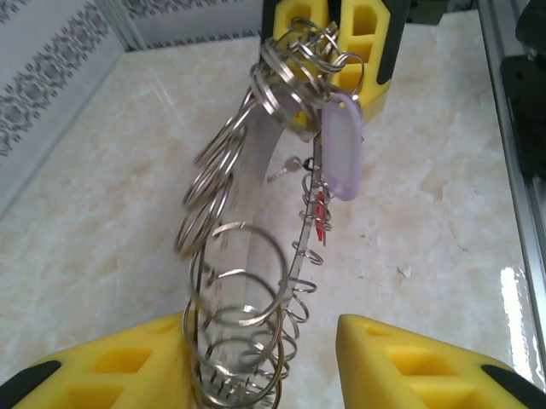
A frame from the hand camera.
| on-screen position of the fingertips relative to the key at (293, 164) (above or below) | below |
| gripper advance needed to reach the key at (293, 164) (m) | 0.356 |
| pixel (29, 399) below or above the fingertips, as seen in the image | below |
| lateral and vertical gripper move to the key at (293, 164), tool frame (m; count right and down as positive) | +0.030, +0.072 |
